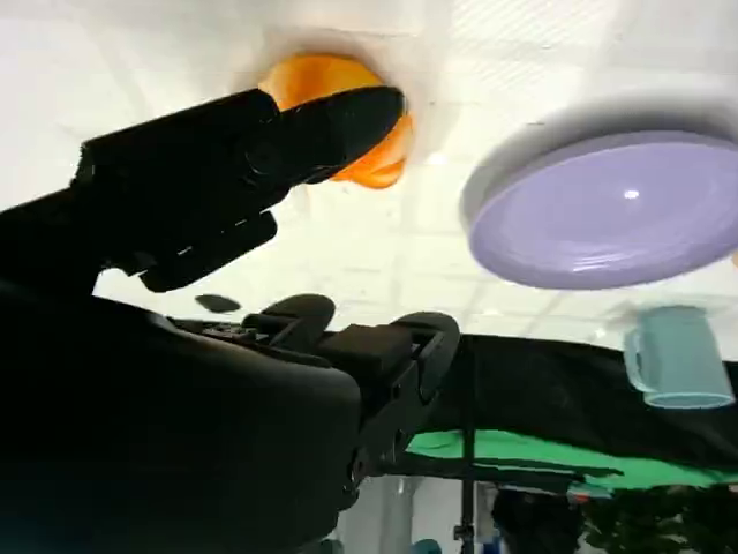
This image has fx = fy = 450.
pixel (347, 221)-pixel (80, 76) closer to camera ... pixel (80, 76)
true distance pixel (347, 221) to pixel (633, 521) (cm) ... 398.5
estimated 3D distance, pixel (712, 446) to pixel (80, 76) (cm) ... 116.8
measured distance pixel (5, 152) to pixel (38, 45) (cm) ... 12.0
farther from camera (pixel (495, 50) vs pixel (633, 521)) ... pixel (633, 521)
pixel (712, 446) z-depth (cm) ... 90.6
